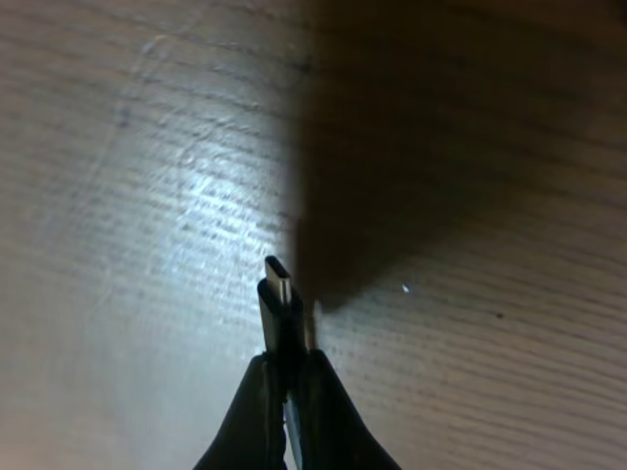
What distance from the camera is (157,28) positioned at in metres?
0.076

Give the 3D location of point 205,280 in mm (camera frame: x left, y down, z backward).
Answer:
(27, 11, -104)

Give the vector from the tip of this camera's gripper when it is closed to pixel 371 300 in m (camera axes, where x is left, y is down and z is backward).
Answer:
(-0.022, -0.019, -0.009)

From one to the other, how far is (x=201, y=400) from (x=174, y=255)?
0.169 feet

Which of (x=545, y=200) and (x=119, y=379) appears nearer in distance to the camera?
(x=545, y=200)

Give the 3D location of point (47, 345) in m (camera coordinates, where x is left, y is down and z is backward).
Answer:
(0.079, 0.033, -0.119)

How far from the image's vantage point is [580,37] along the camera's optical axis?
0.245 feet

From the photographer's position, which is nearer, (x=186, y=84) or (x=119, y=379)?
(x=186, y=84)

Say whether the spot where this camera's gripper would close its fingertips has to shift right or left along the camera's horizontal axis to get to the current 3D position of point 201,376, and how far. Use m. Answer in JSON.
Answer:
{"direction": "left", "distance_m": 0.024}

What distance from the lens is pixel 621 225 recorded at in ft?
0.297

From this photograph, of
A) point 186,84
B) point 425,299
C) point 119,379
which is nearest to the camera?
point 186,84

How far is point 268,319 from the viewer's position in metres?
0.090

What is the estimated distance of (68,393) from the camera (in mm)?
129

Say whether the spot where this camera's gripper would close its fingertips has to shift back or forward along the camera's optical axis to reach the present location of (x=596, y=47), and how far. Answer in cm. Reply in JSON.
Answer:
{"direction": "back", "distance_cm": 1.9}

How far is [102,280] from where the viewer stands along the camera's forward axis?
10.6 centimetres

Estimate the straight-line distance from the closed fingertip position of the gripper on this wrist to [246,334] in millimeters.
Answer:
21

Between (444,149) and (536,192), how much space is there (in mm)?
21

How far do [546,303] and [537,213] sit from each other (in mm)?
24

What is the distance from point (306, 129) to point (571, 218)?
5.7cm

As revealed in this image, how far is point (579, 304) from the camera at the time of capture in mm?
100

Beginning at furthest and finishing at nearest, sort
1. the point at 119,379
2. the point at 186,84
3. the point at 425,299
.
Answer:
the point at 119,379
the point at 425,299
the point at 186,84

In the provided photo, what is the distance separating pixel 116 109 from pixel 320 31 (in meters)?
0.044

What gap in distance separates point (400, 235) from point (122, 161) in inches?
2.49

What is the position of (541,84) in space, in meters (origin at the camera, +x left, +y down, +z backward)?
(-0.040, -0.027, -0.078)

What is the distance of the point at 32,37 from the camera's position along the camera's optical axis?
7.8cm

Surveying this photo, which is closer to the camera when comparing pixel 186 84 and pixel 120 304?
pixel 186 84

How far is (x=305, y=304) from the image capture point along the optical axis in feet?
0.346
